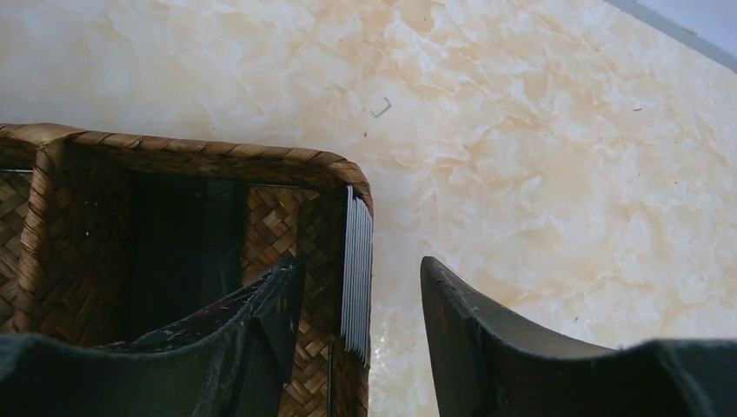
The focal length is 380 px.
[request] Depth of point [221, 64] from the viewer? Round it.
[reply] About 21 cm.
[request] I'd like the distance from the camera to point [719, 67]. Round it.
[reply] I'd estimate 32 cm.
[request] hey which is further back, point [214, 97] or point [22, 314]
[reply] Point [214, 97] sits farther back.
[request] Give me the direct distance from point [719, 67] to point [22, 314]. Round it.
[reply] About 48 cm.
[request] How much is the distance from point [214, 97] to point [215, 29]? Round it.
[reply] Around 4 cm.
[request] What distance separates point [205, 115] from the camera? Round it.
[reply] 21 cm.
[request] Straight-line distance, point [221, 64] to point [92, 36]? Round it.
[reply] It comes to 6 cm.
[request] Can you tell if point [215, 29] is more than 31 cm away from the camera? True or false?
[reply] false
